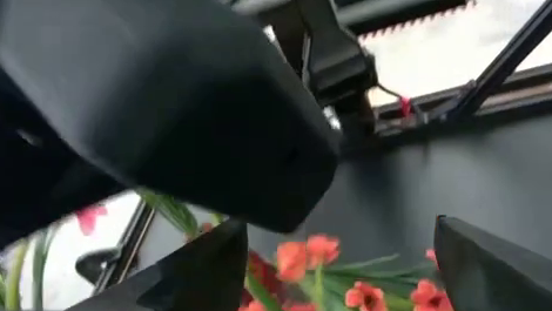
which one is more distant pixel x=82, y=142 or pixel x=438, y=279
Options: pixel x=438, y=279 | pixel x=82, y=142
Answer: pixel x=438, y=279
Which one's nearer, pixel x=540, y=79 or pixel x=473, y=209?
Options: pixel x=540, y=79 | pixel x=473, y=209
Answer: pixel x=473, y=209
Judging from the image, how far is pixel x=438, y=279 from pixel x=184, y=20?
Options: 9.9 centimeters | 74.8 centimeters | 38.1 centimeters | 19.4 centimeters
Answer: 38.1 centimeters
Judging from the image, how far is pixel x=540, y=79 from pixel x=433, y=94?
Options: 20.5 centimeters | 13.6 centimeters
Answer: 13.6 centimeters
